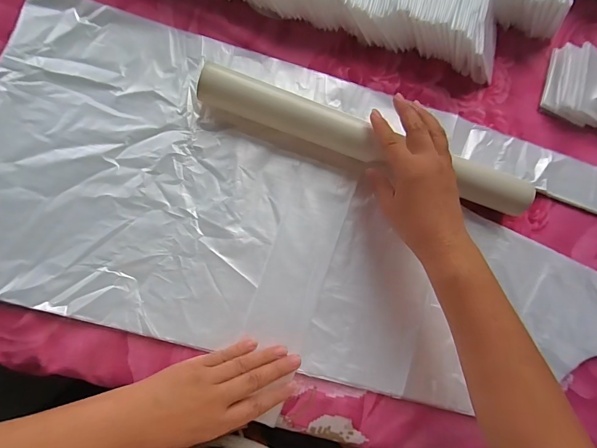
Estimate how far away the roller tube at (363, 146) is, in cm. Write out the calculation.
Edge pixels: (197, 80), (530, 203)
True size ~ 36.3 cm
Apparent size = sqrt((530 - 197)**2 + (203 - 80)**2) = 355 px
Focal length ~ 350 px
Depth = focal length * true size / apparent size = 350 * 36.3 / 355 = 35.8 cm
